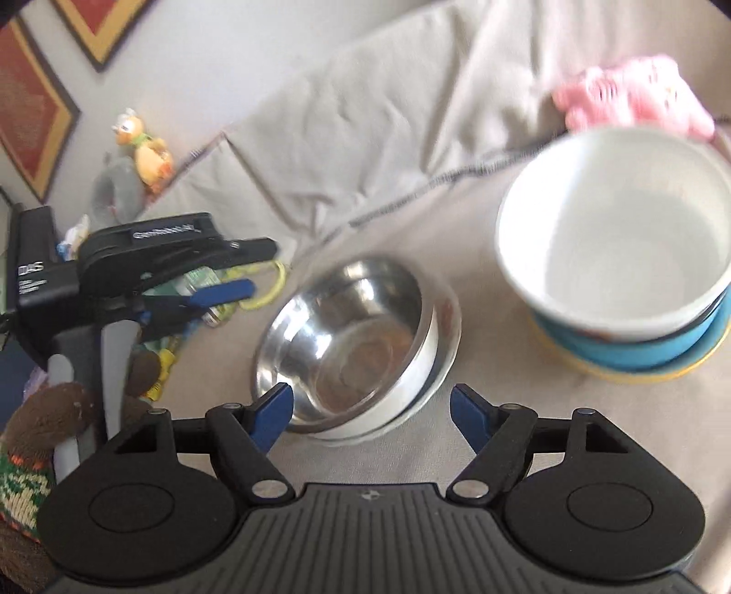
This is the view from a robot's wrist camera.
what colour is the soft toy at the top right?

It's pink.

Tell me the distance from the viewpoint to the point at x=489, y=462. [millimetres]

65

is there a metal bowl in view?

Yes, there's a shiny metal bowl in the middle.

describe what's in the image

A black gripper points at a tilted shiny metal bowl on a light fabric-covered surface, with stacked bowls to the right, soft toys further back and another robot arm on the left.

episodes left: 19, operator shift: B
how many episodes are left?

19 episodes

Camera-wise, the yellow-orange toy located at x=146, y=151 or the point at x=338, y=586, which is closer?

point at x=338, y=586

